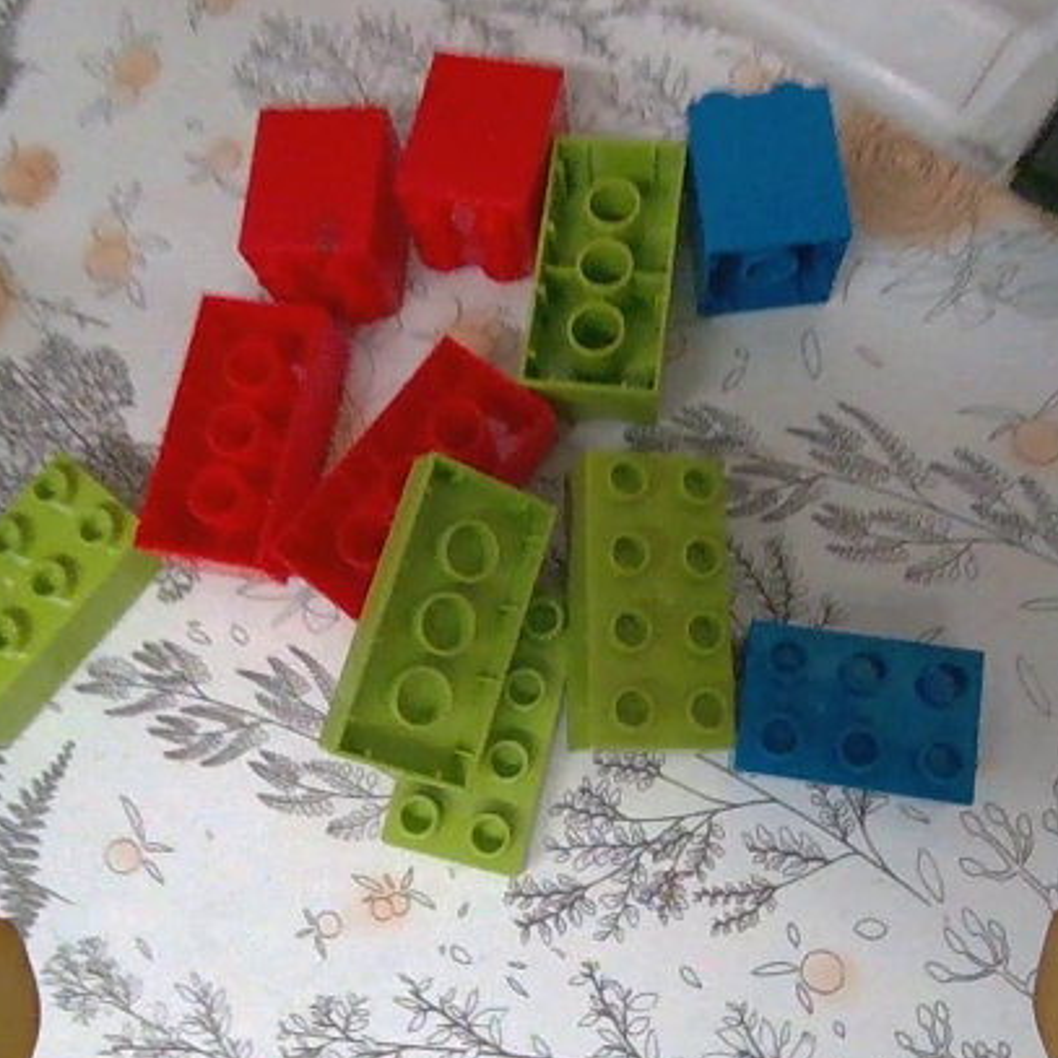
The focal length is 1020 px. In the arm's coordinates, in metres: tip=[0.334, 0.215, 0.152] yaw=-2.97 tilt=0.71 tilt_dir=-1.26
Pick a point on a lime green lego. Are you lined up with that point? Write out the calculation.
Lime green lego: at (53, 575)
Spot straight below the gripper: (604, 896)
Offset right in the image ≈ -0.123 m
Offset up in the image ≈ 0.072 m
Image right, in the arm's axes = (cos(yaw), sin(yaw)) = (cos(-2.97), sin(-2.97)) = (-0.985, -0.171)
Image up, in the arm's axes = (-sin(yaw), cos(yaw)) = (0.171, -0.985)
Move = offset right × image right + offset up × image up = -0.123 × (-0.985, -0.171) + 0.072 × (0.171, -0.985) = (0.133, -0.050) m
New position = tip + move = (0.334, 0.215) + (0.133, -0.050) = (0.467, 0.165) m
Distance to move = √(0.133² + (-0.050)²) = 0.142 m
Lined up (within 0.02 m)? 0.142 ≥ 0.02, so no
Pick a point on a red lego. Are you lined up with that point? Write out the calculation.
Red lego: at (492, 115)
Spot straight below the gripper: (604, 896)
Offset right in the image ≈ -0.019 m
Offset up in the image ≈ 0.174 m
Image right, in the arm's axes = (cos(yaw), sin(yaw)) = (cos(-2.97), sin(-2.97)) = (-0.985, -0.171)
Image up, in the arm's axes = (-sin(yaw), cos(yaw)) = (0.171, -0.985)
Move = offset right × image right + offset up × image up = -0.019 × (-0.985, -0.171) + 0.174 × (0.171, -0.985) = (0.048, -0.168) m
New position = tip + move = (0.334, 0.215) + (0.048, -0.168) = (0.382, 0.047) m
Distance to move = √(0.048² + (-0.168)²) = 0.175 m
Lined up (within 0.02 m)? 0.175 ≥ 0.02, so no
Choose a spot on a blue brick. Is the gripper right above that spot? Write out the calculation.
Blue brick: at (843, 708)
Spot straight below the gripper: (604, 896)
Offset right in the image ≈ 0.051 m
Offset up in the image ≈ 0.038 m
Image right, in the arm's axes = (cos(yaw), sin(yaw)) = (cos(-2.97), sin(-2.97)) = (-0.985, -0.171)
Image up, in the arm's axes = (-sin(yaw), cos(yaw)) = (0.171, -0.985)
Move = offset right × image right + offset up × image up = 0.051 × (-0.985, -0.171) + 0.038 × (0.171, -0.985) = (-0.044, -0.046) m
New position = tip + move = (0.334, 0.215) + (-0.044, -0.046) = (0.290, 0.169) m
Distance to move = √((-0.044)² + (-0.046)²) = 0.064 m
Lined up (within 0.02 m)? 0.064 ≥ 0.02, so no
